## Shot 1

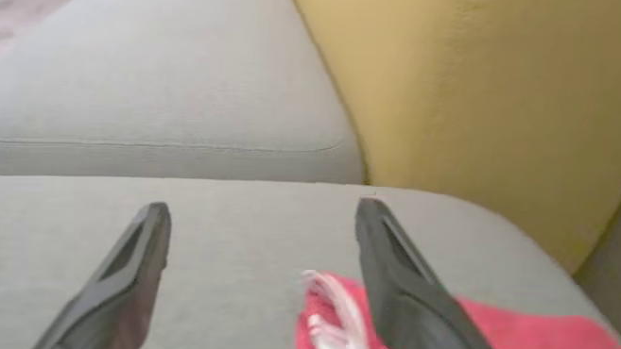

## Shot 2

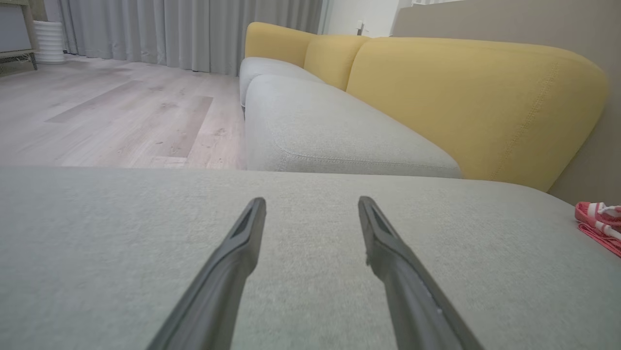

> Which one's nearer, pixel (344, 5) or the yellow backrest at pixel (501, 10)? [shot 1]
The yellow backrest at pixel (501, 10).
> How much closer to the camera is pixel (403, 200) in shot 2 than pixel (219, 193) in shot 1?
9.7 cm.
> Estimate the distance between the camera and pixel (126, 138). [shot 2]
Around 112.7 cm.
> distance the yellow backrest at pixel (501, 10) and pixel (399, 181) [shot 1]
Around 22.0 cm.
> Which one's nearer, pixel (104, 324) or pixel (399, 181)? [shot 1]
Pixel (104, 324).
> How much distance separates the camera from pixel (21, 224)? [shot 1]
Around 32.3 cm.
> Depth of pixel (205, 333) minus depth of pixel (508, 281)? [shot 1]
Around -10.9 cm.
